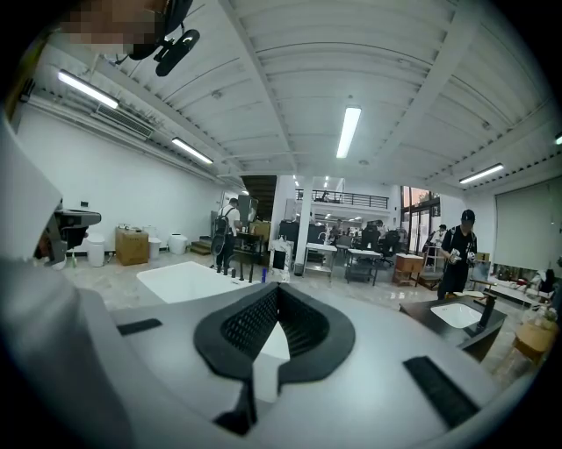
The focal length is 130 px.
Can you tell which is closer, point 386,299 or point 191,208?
point 386,299

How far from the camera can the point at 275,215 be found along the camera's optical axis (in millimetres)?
3601

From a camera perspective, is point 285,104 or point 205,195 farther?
point 205,195

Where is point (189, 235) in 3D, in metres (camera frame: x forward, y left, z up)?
(3.792, 2.954, -0.547)

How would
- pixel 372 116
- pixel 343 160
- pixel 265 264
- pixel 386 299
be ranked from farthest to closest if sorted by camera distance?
1. pixel 265 264
2. pixel 343 160
3. pixel 386 299
4. pixel 372 116

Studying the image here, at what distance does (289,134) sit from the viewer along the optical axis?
209.3 cm

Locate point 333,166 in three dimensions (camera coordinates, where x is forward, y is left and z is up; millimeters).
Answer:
(2912, -1250, 1248)

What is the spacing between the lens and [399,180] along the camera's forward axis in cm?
242.1

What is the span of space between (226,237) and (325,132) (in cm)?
259.8

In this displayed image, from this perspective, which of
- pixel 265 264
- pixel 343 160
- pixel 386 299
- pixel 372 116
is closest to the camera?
pixel 372 116

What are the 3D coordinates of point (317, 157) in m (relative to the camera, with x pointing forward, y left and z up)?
(2.684, -0.802, 1.334)

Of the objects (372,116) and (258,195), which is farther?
(258,195)

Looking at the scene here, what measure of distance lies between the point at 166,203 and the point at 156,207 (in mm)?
292

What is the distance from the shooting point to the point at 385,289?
2180mm

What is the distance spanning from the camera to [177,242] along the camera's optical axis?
2.976 meters

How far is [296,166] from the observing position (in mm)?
3013

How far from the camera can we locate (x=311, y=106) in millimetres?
1439

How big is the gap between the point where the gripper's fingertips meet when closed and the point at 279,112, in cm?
216.2

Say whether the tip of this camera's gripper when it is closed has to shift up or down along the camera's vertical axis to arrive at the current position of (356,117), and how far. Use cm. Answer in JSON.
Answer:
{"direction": "up", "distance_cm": 120.6}

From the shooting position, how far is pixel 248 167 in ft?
11.826

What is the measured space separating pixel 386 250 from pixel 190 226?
6.001 m

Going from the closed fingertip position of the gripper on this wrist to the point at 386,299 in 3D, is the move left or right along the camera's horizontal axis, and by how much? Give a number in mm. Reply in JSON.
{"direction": "right", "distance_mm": 1920}

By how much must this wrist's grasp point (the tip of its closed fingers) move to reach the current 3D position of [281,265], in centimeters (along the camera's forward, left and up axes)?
(267.9, -2.6, -96.1)

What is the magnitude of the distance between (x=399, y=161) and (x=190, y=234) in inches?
228.33

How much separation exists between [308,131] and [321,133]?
0.221 metres

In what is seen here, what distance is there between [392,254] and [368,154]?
112.83 inches

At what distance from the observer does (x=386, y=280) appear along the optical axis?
270.0 centimetres
